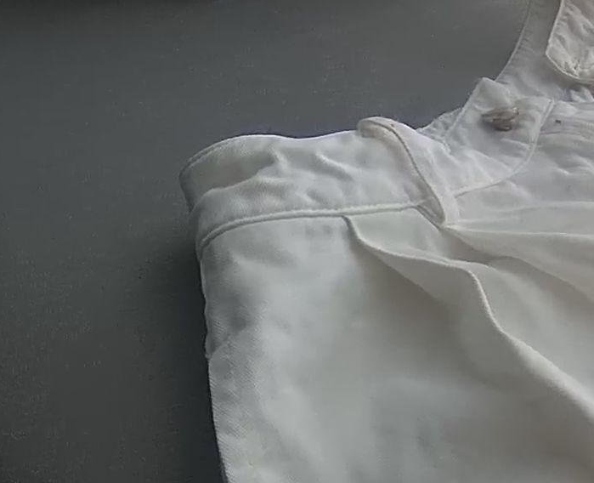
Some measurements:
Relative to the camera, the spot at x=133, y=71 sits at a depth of 31.1 cm.
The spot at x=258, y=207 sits 18.2 cm from the camera.
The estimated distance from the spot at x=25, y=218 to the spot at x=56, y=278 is 3.8 cm.
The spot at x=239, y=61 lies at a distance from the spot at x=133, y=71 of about 5.4 cm.
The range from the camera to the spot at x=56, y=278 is 21.7 cm.
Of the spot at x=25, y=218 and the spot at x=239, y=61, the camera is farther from the spot at x=239, y=61.
